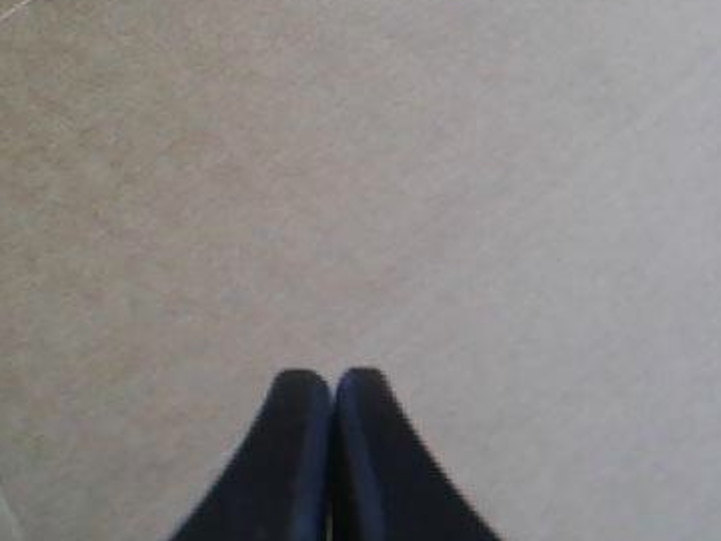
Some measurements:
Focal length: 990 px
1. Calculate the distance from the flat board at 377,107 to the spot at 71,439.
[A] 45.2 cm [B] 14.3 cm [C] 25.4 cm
B
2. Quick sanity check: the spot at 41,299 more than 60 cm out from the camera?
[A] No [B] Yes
A
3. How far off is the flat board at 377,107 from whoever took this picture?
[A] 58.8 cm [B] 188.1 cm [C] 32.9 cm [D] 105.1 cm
C
